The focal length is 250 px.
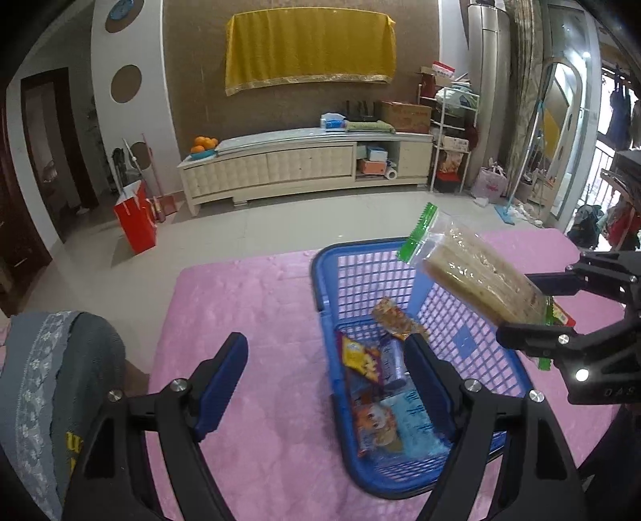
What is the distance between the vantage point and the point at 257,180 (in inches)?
56.95

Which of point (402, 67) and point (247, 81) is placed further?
point (402, 67)

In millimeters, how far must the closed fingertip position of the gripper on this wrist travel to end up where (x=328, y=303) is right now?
103

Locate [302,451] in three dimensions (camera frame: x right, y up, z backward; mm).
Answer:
(-25, -210, -225)

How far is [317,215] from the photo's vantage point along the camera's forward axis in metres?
1.42

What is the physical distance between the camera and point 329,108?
151.0cm

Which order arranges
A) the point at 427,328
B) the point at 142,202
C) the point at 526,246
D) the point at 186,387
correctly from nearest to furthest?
the point at 186,387, the point at 427,328, the point at 526,246, the point at 142,202

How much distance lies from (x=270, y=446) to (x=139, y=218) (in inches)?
56.86

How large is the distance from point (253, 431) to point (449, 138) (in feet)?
6.07

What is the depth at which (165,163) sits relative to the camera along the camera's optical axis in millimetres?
1475

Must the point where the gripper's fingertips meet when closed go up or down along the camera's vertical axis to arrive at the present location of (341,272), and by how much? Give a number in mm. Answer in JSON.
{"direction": "up", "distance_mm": 30}

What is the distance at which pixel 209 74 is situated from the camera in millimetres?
1154

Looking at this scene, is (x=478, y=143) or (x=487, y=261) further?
(x=478, y=143)

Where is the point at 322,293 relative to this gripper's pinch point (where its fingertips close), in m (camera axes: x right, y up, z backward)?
(-0.002, 0.011, -0.110)

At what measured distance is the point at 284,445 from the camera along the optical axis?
9.09 inches

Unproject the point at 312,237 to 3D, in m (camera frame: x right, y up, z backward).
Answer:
(-0.060, 0.162, -1.269)

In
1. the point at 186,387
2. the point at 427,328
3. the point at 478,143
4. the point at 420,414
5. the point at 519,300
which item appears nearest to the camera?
the point at 186,387

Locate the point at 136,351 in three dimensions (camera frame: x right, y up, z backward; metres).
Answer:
(-0.784, -0.345, -0.764)

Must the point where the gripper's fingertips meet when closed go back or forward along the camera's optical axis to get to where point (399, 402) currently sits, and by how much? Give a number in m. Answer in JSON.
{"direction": "forward", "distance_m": 0.078}

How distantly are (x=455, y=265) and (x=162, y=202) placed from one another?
205.0 cm

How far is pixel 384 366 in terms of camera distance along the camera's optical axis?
27.1 centimetres

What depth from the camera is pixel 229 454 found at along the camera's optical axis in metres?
0.21

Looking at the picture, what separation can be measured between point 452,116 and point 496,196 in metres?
0.74

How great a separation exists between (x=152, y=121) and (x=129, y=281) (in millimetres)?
1167

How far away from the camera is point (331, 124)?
1.37 metres

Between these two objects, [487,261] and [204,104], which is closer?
[487,261]

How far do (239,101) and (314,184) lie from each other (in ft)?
2.74
